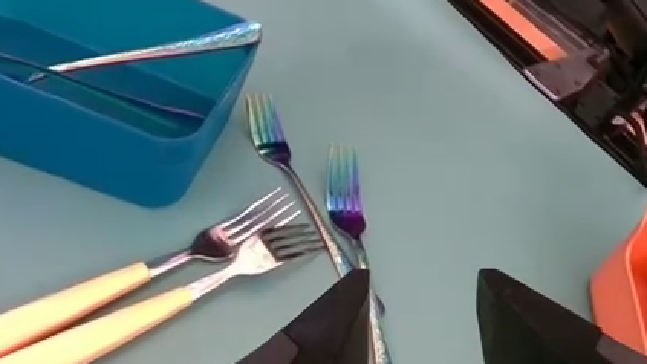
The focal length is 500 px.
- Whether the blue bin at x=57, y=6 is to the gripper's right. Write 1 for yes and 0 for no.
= 0
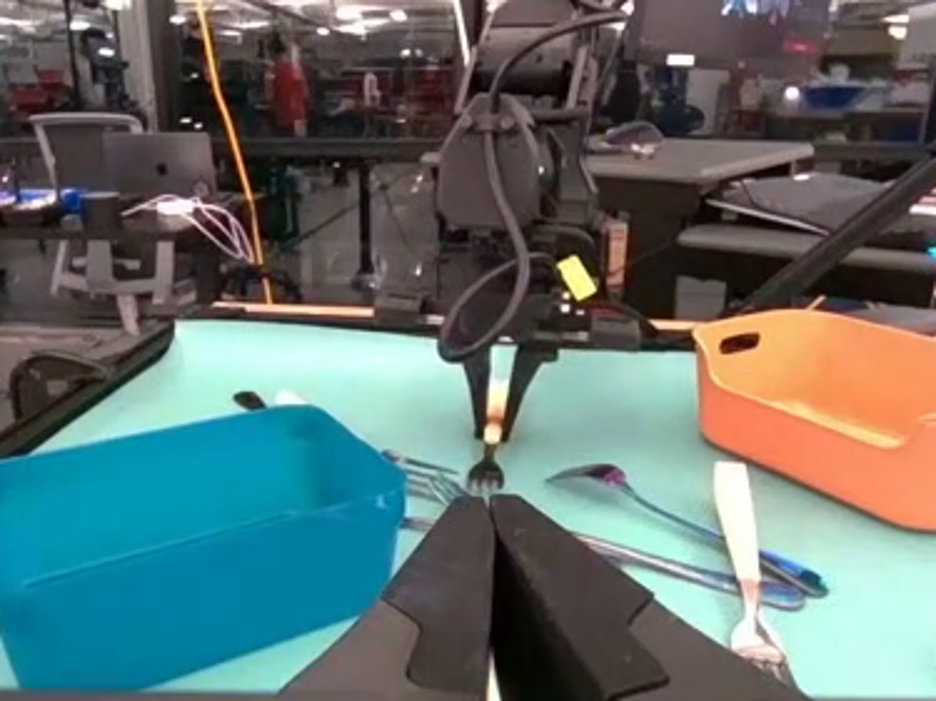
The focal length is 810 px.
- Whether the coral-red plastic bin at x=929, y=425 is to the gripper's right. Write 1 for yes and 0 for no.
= 1
